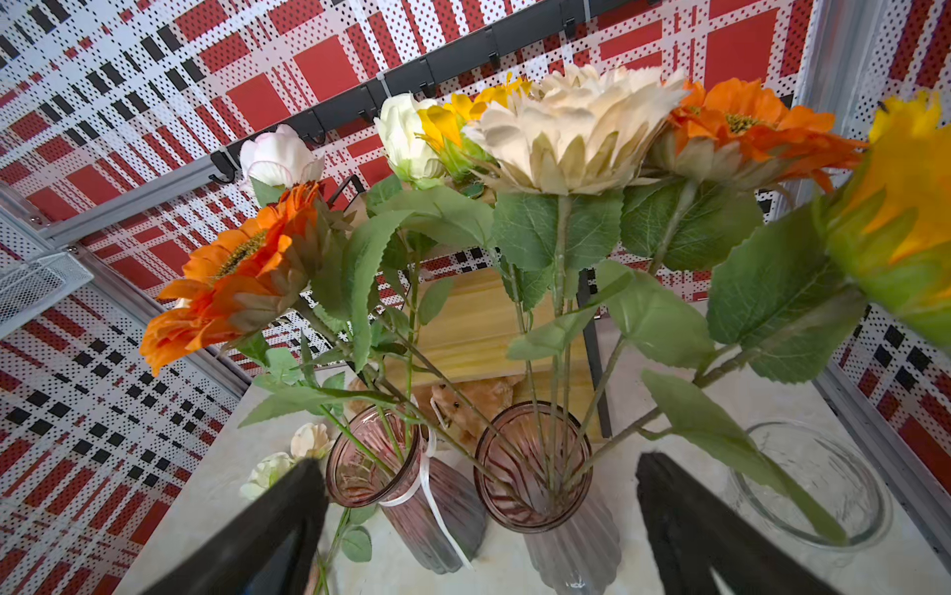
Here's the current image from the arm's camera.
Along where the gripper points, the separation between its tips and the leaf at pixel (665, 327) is 0.077m.
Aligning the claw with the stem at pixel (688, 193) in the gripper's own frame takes 0.108m to the right and 0.053m up.
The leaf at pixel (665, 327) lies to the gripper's right.
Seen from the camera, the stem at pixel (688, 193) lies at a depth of 0.174m.
